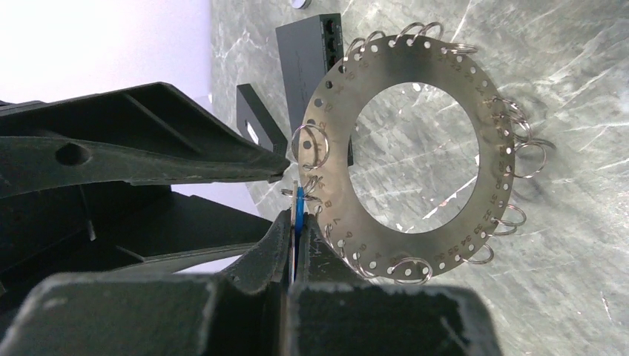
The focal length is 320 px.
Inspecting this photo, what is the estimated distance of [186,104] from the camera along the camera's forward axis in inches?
6.16

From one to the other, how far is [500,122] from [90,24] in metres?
0.76

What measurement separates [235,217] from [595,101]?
197 mm

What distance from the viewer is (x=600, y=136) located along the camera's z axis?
165mm

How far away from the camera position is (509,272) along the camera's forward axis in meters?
0.23

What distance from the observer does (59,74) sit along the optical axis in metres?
0.68

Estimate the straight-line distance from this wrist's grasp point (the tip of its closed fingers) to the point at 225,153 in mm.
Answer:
45

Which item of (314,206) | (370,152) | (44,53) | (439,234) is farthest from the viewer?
(44,53)

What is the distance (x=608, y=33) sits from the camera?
5.94 inches

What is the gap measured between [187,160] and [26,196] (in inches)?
2.52

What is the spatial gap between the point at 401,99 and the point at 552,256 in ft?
0.52

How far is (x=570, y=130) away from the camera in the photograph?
0.17m

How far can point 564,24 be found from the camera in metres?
0.16

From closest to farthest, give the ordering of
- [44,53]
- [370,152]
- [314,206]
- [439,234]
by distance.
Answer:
1. [314,206]
2. [439,234]
3. [370,152]
4. [44,53]

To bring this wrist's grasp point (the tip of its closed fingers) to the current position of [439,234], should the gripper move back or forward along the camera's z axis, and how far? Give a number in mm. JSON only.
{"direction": "forward", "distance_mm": 31}

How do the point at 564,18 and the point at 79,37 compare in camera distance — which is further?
the point at 79,37

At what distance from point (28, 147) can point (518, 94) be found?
23.8 centimetres

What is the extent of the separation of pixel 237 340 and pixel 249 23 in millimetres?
546

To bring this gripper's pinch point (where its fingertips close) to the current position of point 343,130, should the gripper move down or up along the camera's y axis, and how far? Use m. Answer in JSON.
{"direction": "up", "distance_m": 0.043}

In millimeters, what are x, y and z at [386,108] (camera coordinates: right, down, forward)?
(67, -66, 295)

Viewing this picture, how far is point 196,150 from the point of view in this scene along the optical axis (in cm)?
13.9

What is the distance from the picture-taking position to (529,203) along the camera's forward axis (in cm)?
20.6

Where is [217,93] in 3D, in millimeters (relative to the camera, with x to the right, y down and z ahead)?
(-243, -218, 808)

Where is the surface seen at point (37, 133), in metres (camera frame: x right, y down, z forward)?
(-0.100, -0.017, 0.114)

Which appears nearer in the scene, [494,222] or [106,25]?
[494,222]

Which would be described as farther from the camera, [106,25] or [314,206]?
[106,25]

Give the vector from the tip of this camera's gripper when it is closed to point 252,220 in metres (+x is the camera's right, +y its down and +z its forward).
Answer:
(-0.027, 0.004, 0.023)
